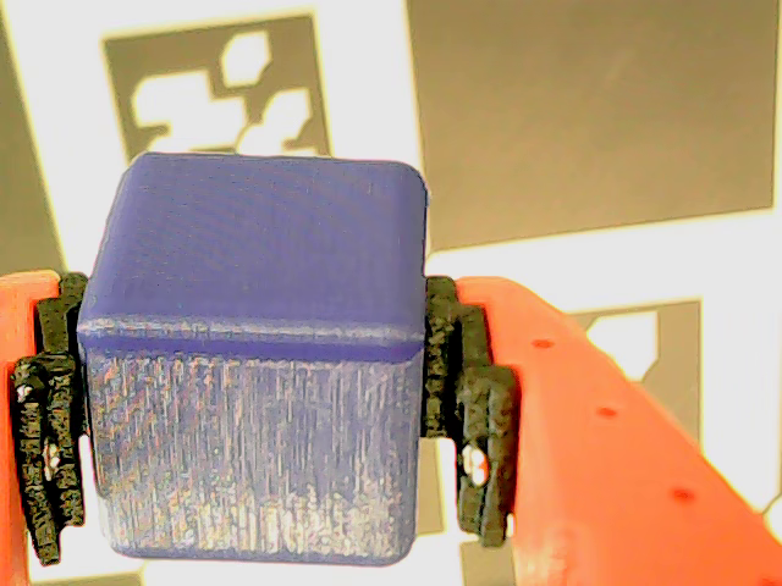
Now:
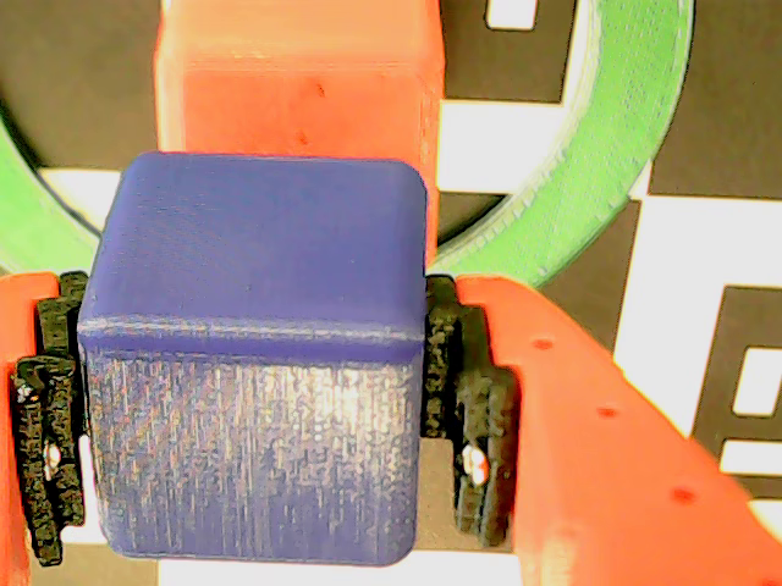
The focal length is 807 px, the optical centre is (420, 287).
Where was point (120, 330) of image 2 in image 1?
moved
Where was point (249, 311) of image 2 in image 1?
moved
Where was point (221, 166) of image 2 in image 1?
moved
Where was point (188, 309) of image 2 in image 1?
moved
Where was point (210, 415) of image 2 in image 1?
moved
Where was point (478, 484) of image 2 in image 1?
moved
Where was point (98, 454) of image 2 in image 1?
moved
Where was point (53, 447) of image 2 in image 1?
moved
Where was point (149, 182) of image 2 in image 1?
moved
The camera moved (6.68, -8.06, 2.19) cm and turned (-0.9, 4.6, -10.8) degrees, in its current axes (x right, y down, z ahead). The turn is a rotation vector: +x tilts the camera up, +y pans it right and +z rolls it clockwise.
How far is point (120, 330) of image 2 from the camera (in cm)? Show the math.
In image 1: it moved, so can't triangulate
Depth by eye ≈ 10.4 cm
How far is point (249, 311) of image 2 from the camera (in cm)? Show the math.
In image 1: it moved, so can't triangulate
Depth by eye ≈ 10.7 cm
